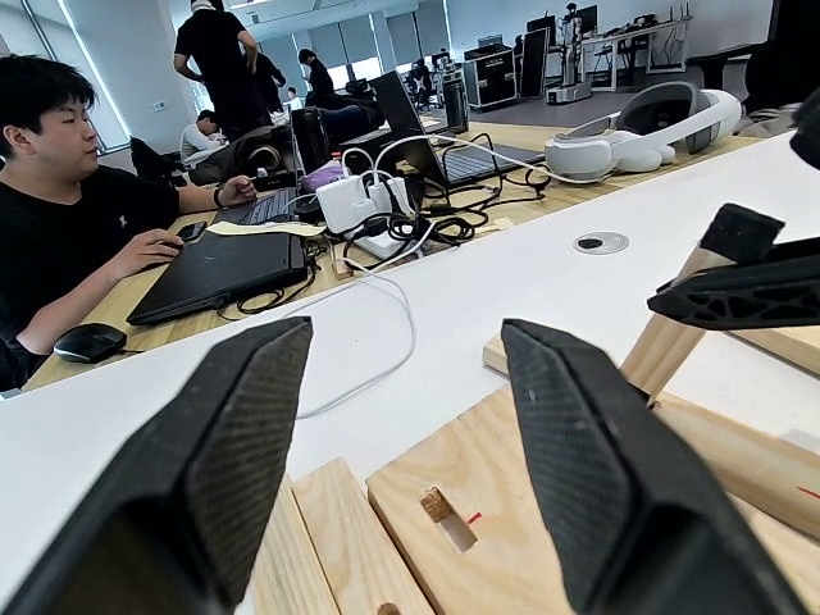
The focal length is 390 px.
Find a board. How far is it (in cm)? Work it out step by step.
Pixel: (372, 582)
Opposite edges: (325, 571), (386, 534)
Span in pixels = √((386 − 325)² + (571 − 534)²) = 71 px
Real span ≈ 3.4 cm
Distance = focal length × real span ÷ span in pixels = 390 × 3.4 ÷ 71 = 18.7 cm
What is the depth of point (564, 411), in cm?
6.7
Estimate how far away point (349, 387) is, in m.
0.34
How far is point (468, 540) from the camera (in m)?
0.20
